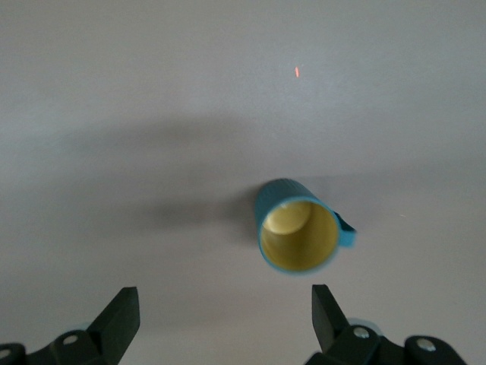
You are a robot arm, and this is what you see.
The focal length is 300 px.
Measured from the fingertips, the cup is 0.222 meters away.
